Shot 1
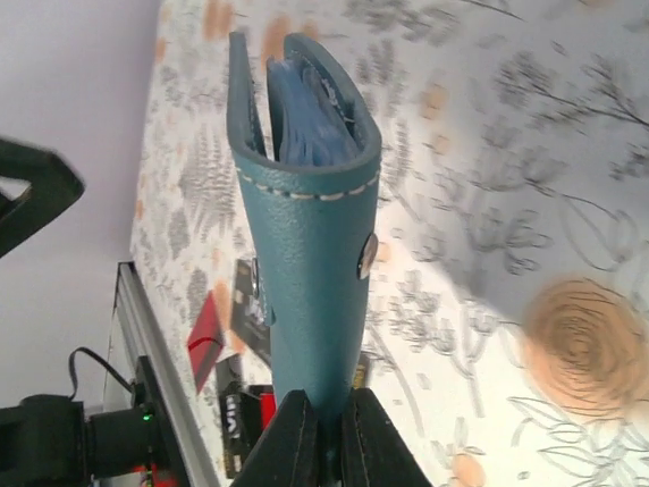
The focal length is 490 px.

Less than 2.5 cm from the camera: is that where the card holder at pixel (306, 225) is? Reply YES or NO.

NO

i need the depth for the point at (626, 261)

Approx. 13.0 cm

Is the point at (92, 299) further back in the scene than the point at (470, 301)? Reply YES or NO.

YES

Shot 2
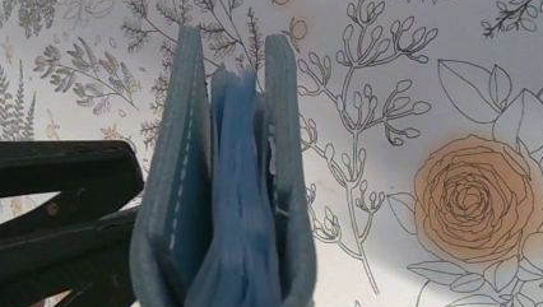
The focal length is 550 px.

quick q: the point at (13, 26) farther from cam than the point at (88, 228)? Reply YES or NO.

YES

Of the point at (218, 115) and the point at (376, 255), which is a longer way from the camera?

The point at (376, 255)

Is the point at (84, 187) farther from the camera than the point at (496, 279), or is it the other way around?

The point at (496, 279)

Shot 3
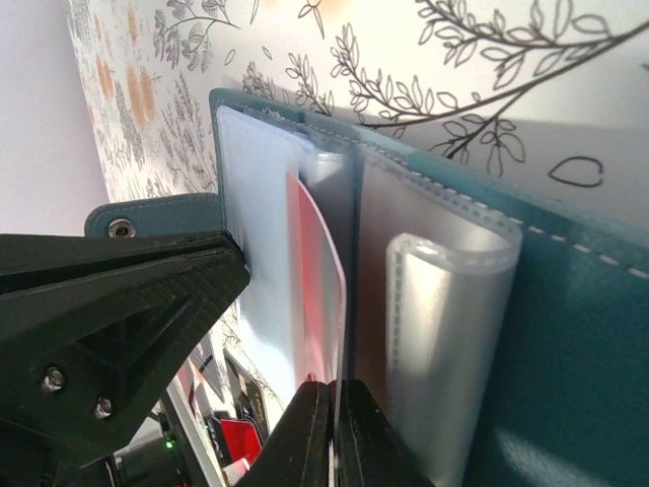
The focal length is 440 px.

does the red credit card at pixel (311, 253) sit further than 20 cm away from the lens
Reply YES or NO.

NO

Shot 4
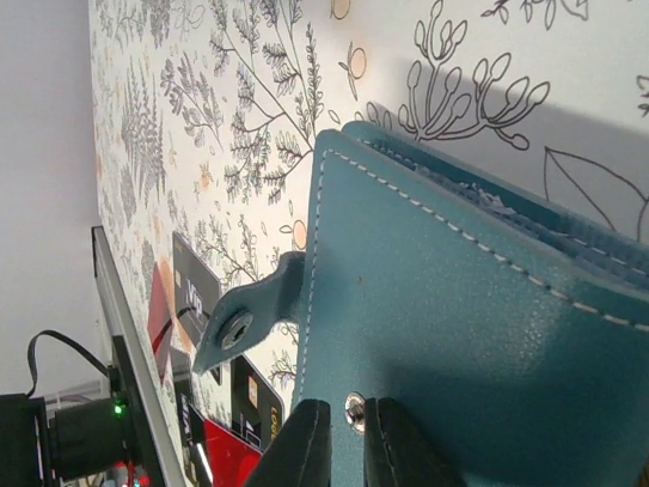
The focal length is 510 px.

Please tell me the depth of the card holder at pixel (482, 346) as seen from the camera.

Approx. 6.9 cm

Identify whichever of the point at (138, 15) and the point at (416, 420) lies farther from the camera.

The point at (138, 15)

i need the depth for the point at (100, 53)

Approx. 49.7 cm

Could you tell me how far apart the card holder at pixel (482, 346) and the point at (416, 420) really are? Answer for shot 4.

Approx. 2.4 cm

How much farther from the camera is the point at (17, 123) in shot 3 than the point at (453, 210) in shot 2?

39.0 cm

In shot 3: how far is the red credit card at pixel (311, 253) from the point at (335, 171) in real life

Approx. 2.4 cm

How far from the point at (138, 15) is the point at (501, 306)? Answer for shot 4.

Approx. 33.3 cm

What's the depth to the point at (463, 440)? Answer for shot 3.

Approx. 8.3 cm

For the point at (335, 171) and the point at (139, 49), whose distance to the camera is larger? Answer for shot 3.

The point at (139, 49)

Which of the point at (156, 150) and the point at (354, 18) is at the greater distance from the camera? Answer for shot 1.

The point at (156, 150)

